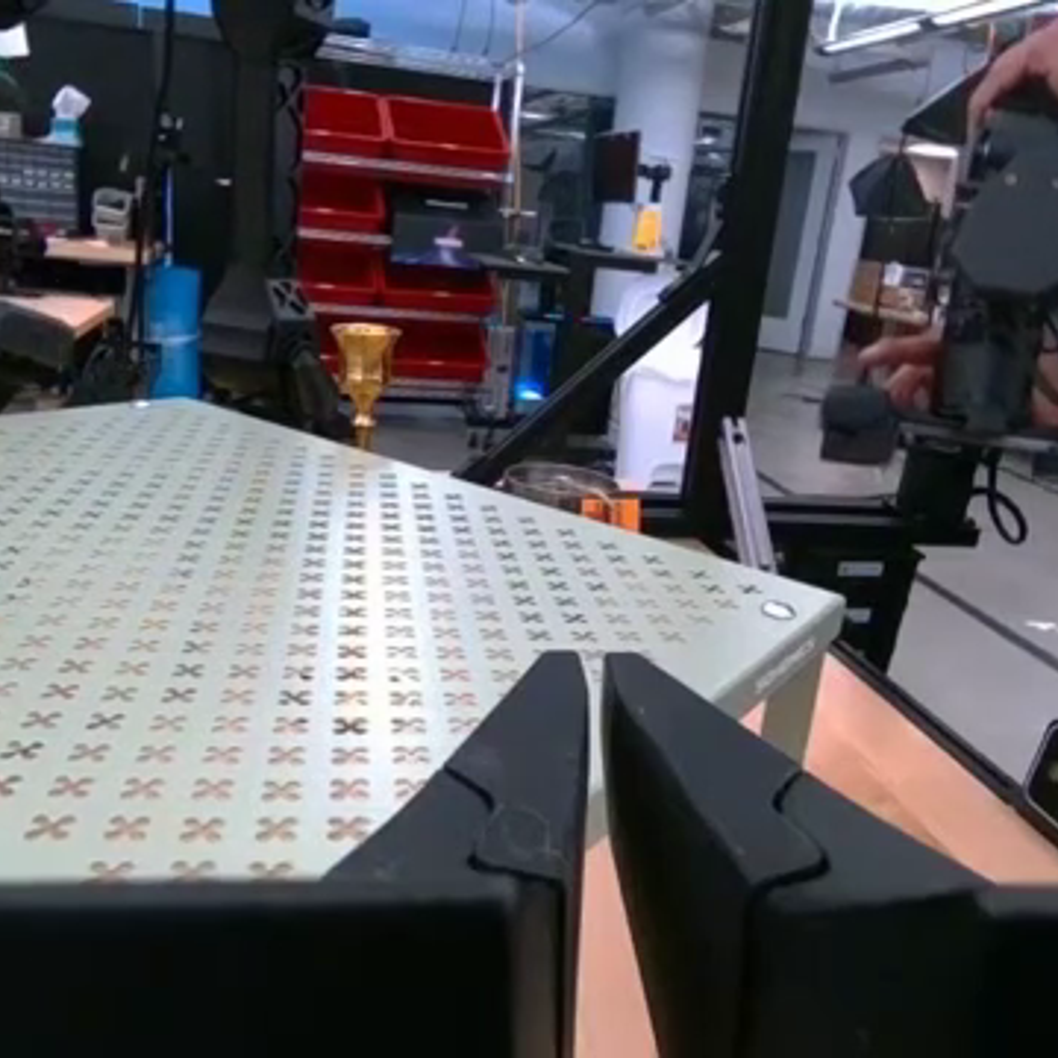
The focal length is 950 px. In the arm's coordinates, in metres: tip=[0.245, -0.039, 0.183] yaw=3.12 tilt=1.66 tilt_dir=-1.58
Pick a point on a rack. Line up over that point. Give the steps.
Rack: pixel (121, 636)
Where the gripper would land: (553, 1012)
Offset right in the image ≈ -0.093 m
Offset up in the image ≈ 0.096 m
Image right, in the arm's axes = (cos(yaw), sin(yaw)) = (cos(3.12), sin(3.12)) = (-1.000, 0.022)
Image up, in the arm's axes = (-sin(yaw), cos(yaw)) = (-0.022, -1.000)
Move = offset right × image right + offset up × image up = -0.093 × (-1.000, 0.022) + 0.096 × (-0.022, -1.000) = (0.091, -0.098) m
Goal = tip + move = (0.245, -0.039) + (0.091, -0.098) = (0.336, -0.137) m
Distance to move = √(0.091² + (-0.098)²) = 0.134 m
Lined up to begin with (within 0.02 m)? 0.134 ≥ 0.02, so no
